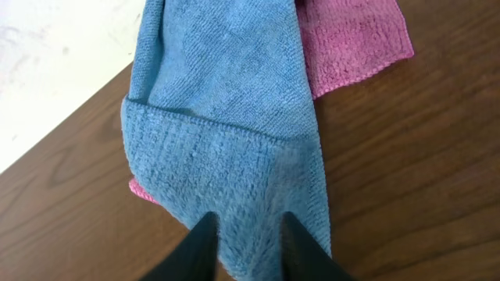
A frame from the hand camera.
From the fingertips, the distance to the blue fabric located at column 221, row 137 comes to 0.060 meters.
